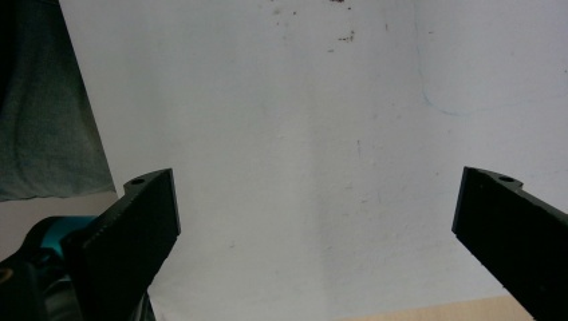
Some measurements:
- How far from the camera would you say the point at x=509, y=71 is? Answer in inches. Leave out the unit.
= 10.1
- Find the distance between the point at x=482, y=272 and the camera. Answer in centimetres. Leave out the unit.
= 29.3
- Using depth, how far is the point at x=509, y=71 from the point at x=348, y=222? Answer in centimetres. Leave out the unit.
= 19.8
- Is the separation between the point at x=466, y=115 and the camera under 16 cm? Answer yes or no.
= no
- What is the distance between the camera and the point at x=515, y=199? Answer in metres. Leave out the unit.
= 0.073
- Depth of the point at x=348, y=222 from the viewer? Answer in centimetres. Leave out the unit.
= 28.6
